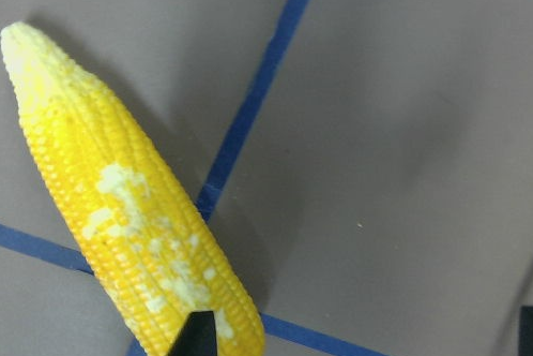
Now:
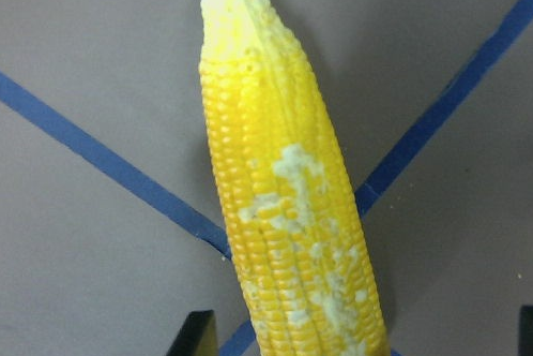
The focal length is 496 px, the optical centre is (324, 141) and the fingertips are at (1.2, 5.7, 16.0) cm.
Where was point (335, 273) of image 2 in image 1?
[177, 260]
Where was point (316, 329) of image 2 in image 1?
[175, 310]
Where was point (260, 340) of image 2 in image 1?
[136, 335]
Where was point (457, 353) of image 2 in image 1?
[330, 304]
